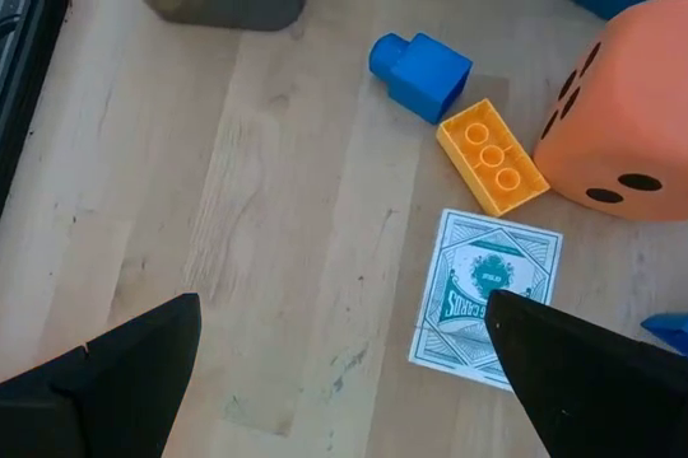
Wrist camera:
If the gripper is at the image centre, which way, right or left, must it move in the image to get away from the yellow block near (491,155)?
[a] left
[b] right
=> [a]
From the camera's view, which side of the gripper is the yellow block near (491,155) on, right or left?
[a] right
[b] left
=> [a]
